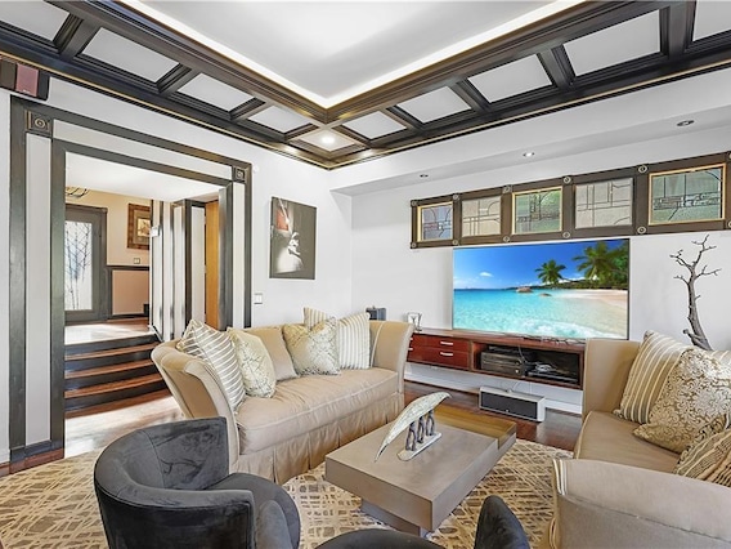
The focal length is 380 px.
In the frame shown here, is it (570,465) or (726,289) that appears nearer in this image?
(570,465)

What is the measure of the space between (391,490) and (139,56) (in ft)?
10.7

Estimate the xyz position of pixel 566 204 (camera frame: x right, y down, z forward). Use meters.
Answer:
(1.98, -0.69, 3.87)

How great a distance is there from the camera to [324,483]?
240cm

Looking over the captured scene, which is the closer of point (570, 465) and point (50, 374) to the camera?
point (570, 465)

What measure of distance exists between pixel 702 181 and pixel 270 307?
4.16 metres

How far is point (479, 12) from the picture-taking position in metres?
2.38

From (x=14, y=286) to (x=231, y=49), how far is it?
2244mm

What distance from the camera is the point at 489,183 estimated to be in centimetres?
435

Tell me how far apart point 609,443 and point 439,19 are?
8.51ft

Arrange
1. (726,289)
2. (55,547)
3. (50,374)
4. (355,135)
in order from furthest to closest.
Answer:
(355,135) > (726,289) > (50,374) > (55,547)

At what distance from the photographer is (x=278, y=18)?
7.82 feet

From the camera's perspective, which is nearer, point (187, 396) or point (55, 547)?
point (55, 547)

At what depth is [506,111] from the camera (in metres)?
3.62

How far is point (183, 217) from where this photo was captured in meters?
5.46

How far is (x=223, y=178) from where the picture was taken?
3.89 meters

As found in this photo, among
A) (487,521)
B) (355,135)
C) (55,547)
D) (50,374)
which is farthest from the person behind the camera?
(355,135)

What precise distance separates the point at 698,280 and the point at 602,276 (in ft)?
2.18

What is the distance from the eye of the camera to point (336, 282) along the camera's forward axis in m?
5.30

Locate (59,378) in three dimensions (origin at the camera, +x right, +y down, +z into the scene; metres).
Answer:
(-2.27, 0.77, 2.76)

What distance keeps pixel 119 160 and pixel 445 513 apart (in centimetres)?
342

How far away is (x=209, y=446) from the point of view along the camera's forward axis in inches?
65.7

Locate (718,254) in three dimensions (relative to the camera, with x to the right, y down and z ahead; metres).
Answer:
(2.86, -0.16, 3.23)
